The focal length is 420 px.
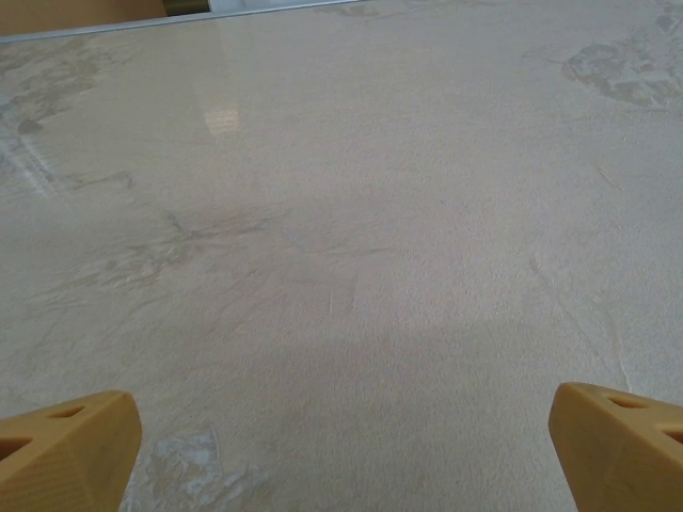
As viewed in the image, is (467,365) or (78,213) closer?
(467,365)

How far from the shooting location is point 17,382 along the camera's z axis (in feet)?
0.545

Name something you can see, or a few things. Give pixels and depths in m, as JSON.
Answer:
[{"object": "table", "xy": [220, 112], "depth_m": 0.270}]

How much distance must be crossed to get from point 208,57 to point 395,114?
15.9 cm

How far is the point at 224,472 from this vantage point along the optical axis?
0.142 m

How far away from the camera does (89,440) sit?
0.078 metres

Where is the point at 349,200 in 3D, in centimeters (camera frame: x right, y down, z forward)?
(0.6, -2.8, 21.6)

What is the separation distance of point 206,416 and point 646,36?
0.375 m

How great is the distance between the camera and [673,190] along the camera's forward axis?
207 millimetres

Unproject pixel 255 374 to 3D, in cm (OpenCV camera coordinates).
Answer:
(-3.2, 4.8, 16.2)

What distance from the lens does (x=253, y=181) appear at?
229 mm

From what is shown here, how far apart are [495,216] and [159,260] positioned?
0.540 ft

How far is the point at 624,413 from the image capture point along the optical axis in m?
0.075

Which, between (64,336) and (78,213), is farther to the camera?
(78,213)

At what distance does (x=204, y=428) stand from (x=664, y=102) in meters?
0.308

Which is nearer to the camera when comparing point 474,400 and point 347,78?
point 474,400

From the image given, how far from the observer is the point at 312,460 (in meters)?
0.143

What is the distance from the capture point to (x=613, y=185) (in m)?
0.212
